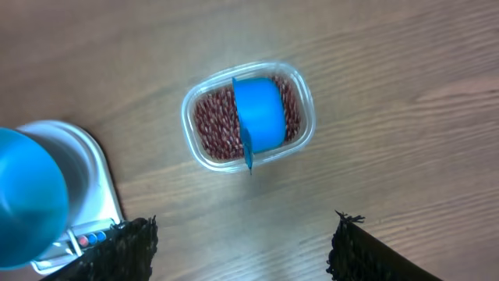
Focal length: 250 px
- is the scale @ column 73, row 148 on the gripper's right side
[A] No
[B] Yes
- [A] No
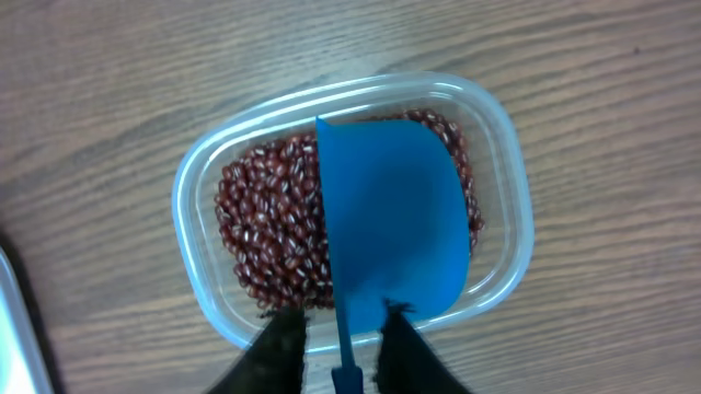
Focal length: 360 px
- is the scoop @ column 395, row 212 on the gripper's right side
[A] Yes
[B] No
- [A] Yes
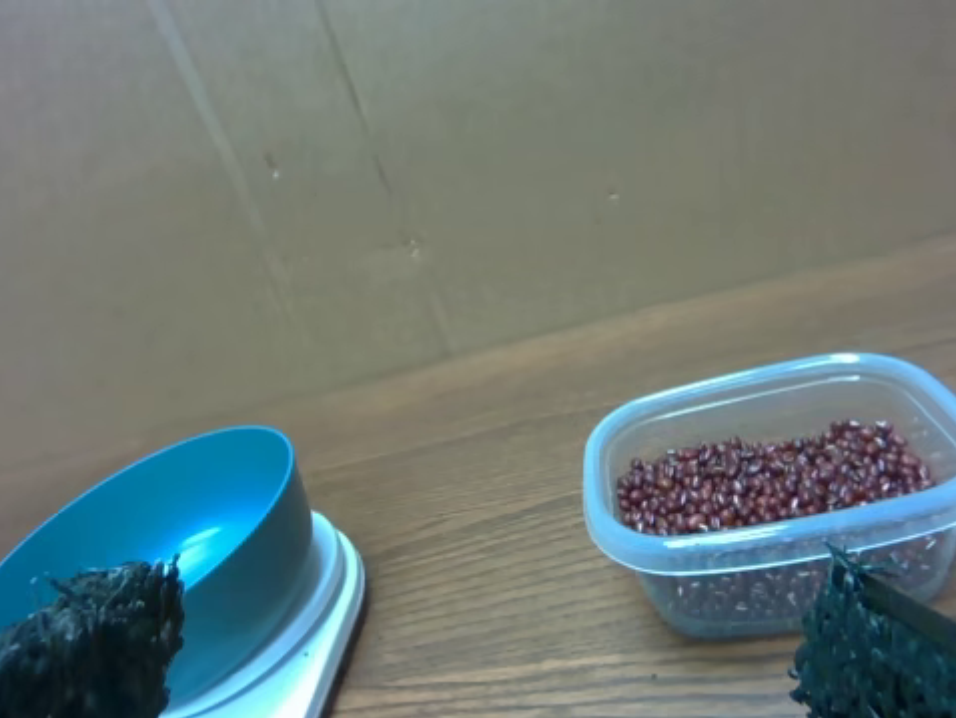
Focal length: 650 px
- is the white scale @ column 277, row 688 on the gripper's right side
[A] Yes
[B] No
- [B] No
